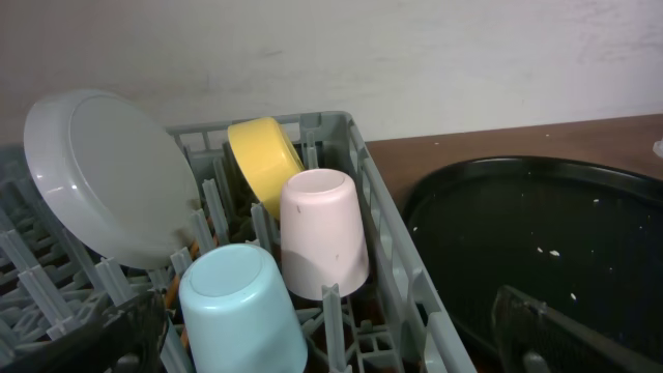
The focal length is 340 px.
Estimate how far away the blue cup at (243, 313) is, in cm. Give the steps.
Physical size ≈ 6.1 cm
Edge pixels: (185, 327), (291, 302)
Size in the image = √((291 − 185)² + (327 − 302)²) = 109 px
Depth = focal length × physical size / size in the image = 340 × 6.1 / 109 = 19.0 cm
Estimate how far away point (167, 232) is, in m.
0.305
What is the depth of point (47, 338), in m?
0.291
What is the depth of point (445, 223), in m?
0.393
